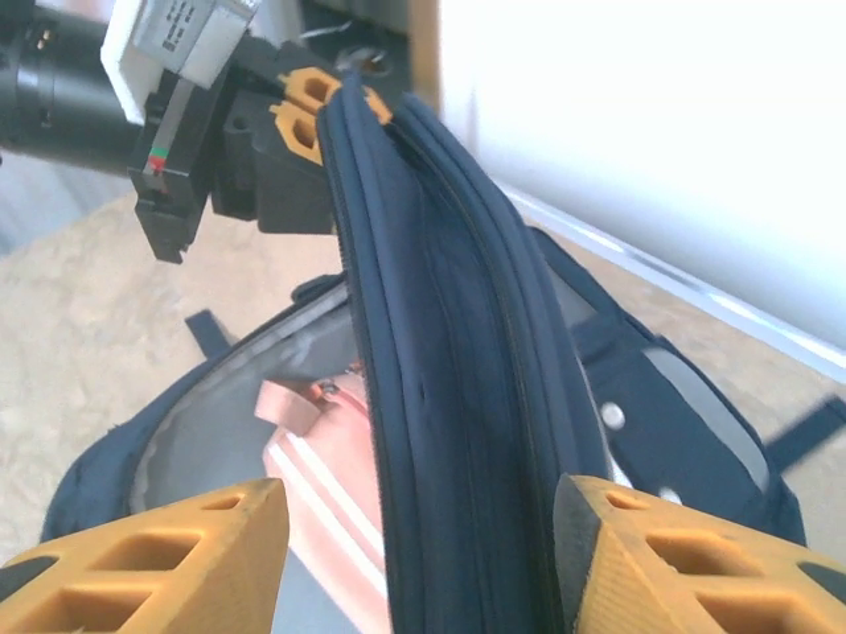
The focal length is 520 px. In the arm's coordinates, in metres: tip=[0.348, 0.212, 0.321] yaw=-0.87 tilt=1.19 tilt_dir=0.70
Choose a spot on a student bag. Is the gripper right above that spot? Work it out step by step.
Student bag: at (450, 330)
Spot straight below the gripper: (424, 524)
Offset right in the picture ≈ 0.007 m
Offset up in the picture ≈ 0.052 m
Picture right, in the arm's axes = (cos(yaw), sin(yaw)) = (cos(-0.87), sin(-0.87)) = (0.645, -0.764)
Picture up, in the arm's axes = (-sin(yaw), cos(yaw)) = (0.764, 0.645)
Move = offset right · picture right + offset up · picture up = 0.007 · (0.645, -0.764) + 0.052 · (0.764, 0.645) = (0.044, 0.028) m
Goal = tip + move = (0.348, 0.212) + (0.044, 0.028) = (0.392, 0.240) m
Distance to move = √(0.044² + 0.028²) = 0.052 m
Lined up (within 0.02 m)? 0.052 ≥ 0.02, so no
